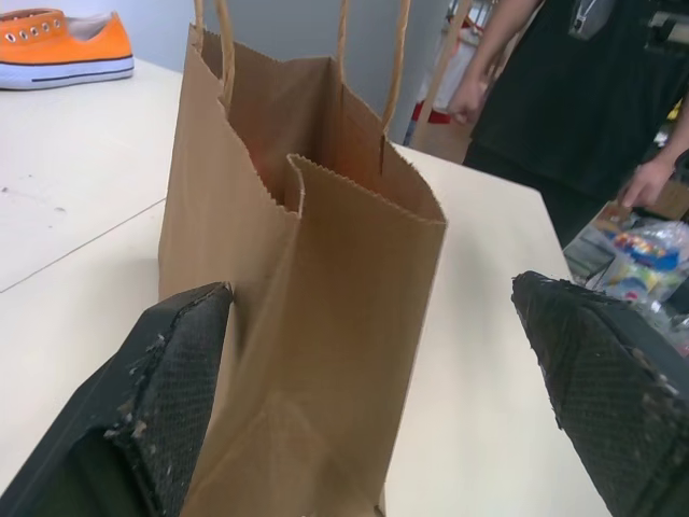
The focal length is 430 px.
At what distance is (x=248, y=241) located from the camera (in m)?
0.094

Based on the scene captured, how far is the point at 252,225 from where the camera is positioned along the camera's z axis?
0.091m

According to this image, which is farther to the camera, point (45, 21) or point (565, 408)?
point (45, 21)

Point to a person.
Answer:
[559,96]

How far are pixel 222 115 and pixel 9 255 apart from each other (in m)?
0.231

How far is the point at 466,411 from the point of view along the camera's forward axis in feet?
0.794

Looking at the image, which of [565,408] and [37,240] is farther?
[37,240]

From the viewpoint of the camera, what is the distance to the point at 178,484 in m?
0.068

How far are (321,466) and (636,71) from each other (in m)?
1.038

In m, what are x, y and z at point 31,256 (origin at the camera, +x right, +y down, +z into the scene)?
(-0.196, -0.002, 0.263)

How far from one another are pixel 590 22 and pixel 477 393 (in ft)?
3.007

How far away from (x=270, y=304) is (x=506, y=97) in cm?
98.8

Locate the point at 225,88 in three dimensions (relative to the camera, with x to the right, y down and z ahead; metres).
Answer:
(-0.033, -0.047, 0.117)

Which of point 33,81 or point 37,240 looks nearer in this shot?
point 37,240

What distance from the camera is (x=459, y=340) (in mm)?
293

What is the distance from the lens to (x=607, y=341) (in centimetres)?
6.8

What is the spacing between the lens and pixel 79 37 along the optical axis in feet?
1.756

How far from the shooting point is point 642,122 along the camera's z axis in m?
0.876
